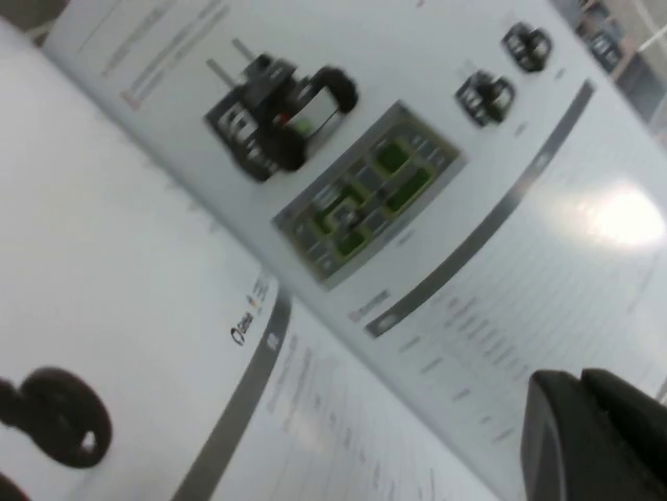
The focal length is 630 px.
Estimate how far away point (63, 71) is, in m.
0.28
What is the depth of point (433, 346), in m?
0.29
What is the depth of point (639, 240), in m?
0.32
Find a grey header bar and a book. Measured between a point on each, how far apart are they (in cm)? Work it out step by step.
Grey header bar: pixel (434, 282), depth ≈ 28.5 cm
Book: pixel (341, 315), depth ≈ 29.3 cm
Gap across the image ≈ 4.5 cm
Depth gap = 29.3 - 28.5 = 0.8 cm
Distance = √(gap across the image² + depth gap²) = √(4.5² + 0.8²) = 4.6 cm
